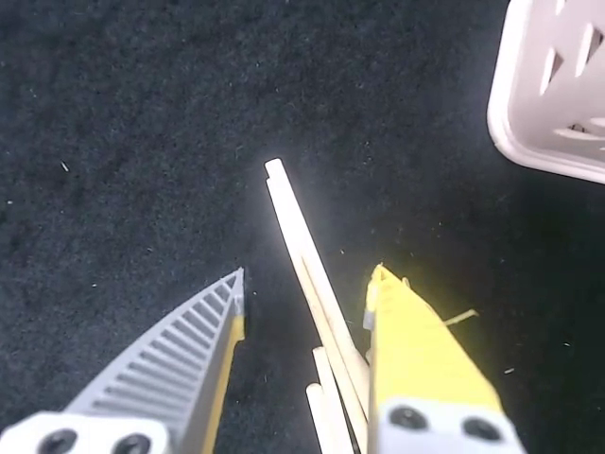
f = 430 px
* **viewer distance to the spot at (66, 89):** 16.0 cm.
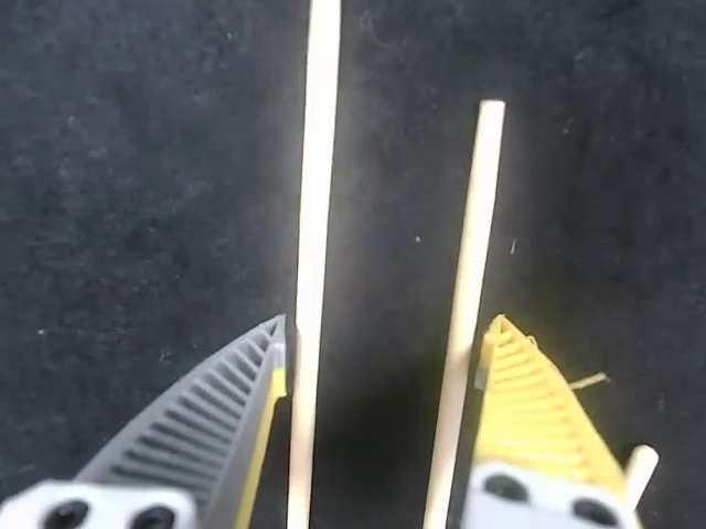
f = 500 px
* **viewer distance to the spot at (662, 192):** 11.7 cm.
